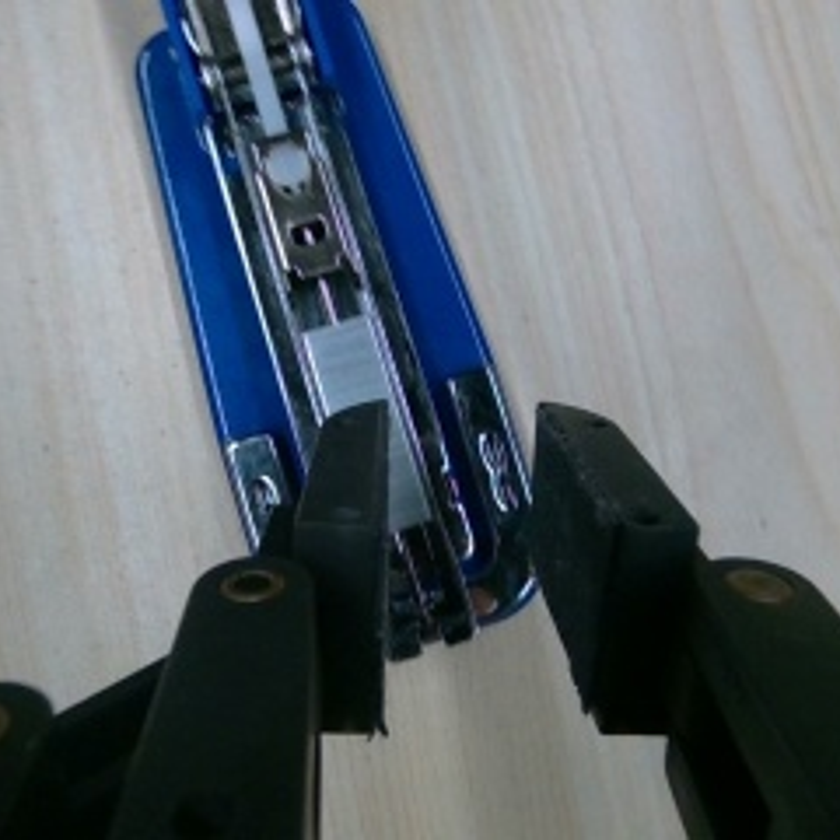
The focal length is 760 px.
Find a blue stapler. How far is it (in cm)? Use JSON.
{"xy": [323, 288], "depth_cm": 13.3}
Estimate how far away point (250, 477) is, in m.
0.142
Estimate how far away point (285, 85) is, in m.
0.134
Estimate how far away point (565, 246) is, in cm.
16.4
